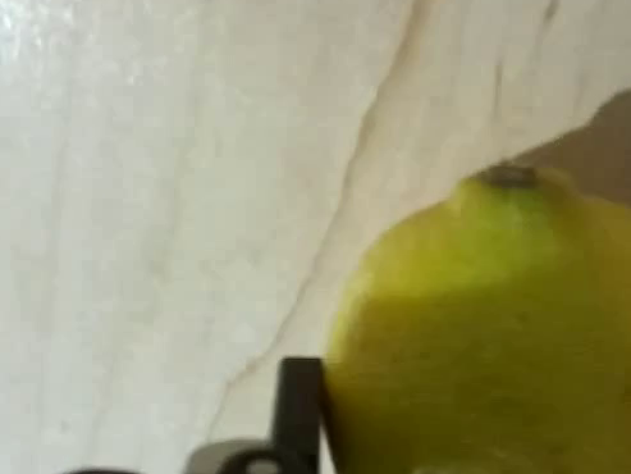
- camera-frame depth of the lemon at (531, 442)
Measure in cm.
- It's 13.0 cm away.
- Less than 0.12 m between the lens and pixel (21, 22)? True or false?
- false
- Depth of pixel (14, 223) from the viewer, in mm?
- Maybe 196 mm.
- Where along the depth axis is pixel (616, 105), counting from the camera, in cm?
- I'd say 17.1 cm.
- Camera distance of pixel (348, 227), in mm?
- About 187 mm.
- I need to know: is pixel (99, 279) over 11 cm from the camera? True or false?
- true
